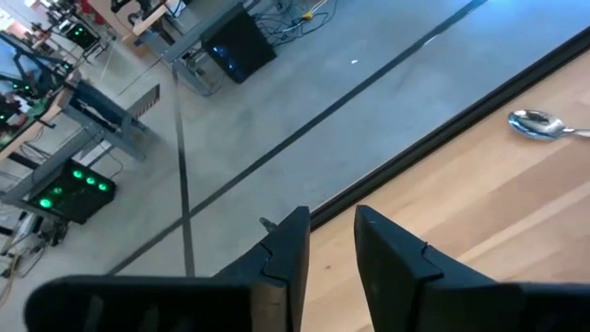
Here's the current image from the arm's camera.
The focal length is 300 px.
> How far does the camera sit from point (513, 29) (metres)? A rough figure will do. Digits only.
1.6
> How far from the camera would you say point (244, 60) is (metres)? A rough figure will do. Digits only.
2.6
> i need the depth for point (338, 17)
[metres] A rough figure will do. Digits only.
2.5
